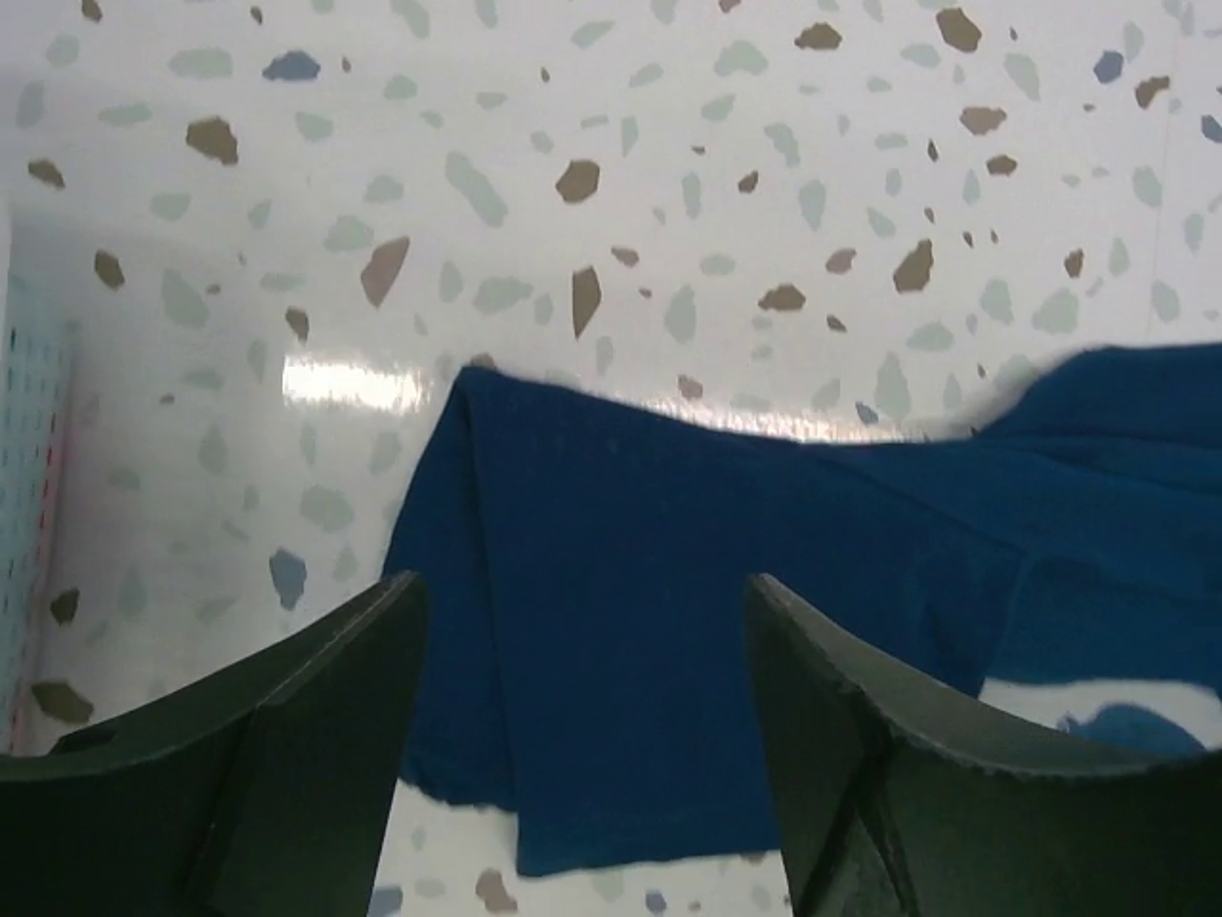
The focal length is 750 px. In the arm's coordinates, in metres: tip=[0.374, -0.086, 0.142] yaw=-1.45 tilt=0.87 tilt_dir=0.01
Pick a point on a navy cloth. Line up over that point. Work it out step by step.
Navy cloth: pixel (583, 533)
Going straight down, the gripper lands at: (554, 542)
Gap right in the picture ≈ 0.010 m
Gap up in the picture ≈ 0.003 m
Picture right, in the arm's axes = (cos(yaw), sin(yaw)) = (cos(-1.45), sin(-1.45)) = (0.121, -0.993)
Picture up, in the arm's axes = (-sin(yaw), cos(yaw)) = (0.993, 0.121)
Move = gap right × picture right + gap up × picture up = 0.010 × (0.121, -0.993) + 0.003 × (0.993, 0.121) = (0.004, -0.010) m
Goal = tip + move = (0.374, -0.086) + (0.004, -0.010) = (0.378, -0.096) m
Distance to move = √(0.004² + (-0.010)²) = 0.011 m
Lined up to begin with (within 0.02 m)? 0.011 < 0.02, so yes
